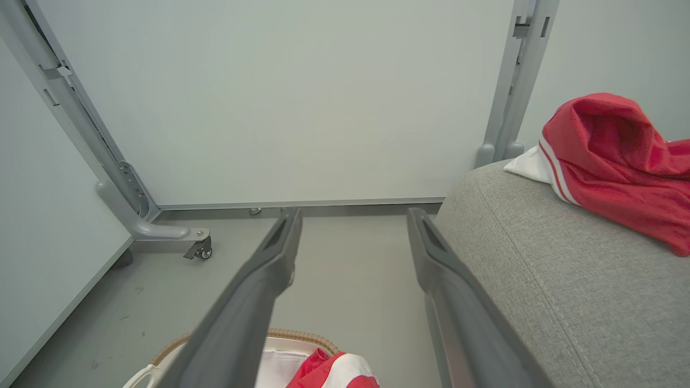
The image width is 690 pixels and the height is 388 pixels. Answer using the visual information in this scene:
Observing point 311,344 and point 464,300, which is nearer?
point 464,300

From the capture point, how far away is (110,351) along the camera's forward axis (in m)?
0.535

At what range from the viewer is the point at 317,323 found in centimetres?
55.0

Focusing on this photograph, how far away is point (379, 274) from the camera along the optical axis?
63.5 centimetres

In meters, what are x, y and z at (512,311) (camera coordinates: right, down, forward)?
(0.155, 0.109, 0.238)

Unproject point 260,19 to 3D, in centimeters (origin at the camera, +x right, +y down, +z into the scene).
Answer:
(-16.6, -34.3, 51.0)

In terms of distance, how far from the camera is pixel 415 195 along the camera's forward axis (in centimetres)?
73.8

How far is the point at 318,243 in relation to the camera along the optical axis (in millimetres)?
734

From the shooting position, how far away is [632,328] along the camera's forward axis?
174 millimetres

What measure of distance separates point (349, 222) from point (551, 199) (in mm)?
560

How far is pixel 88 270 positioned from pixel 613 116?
92.9cm

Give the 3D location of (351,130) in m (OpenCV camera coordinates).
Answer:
(0.018, -0.151, 0.637)

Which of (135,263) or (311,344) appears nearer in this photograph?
(311,344)

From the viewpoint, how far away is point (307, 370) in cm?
37.9

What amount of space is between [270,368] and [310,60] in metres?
0.578

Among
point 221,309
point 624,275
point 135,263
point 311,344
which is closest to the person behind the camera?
point 221,309

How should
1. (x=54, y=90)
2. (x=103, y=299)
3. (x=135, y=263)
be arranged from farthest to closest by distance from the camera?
(x=135, y=263)
(x=103, y=299)
(x=54, y=90)

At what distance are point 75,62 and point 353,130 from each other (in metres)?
0.659

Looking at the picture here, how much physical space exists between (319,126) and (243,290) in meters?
0.594

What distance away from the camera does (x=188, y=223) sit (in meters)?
0.857

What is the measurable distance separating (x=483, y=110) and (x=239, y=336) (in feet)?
2.184

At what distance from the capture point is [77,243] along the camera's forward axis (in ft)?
1.817

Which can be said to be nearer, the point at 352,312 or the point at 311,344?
the point at 311,344
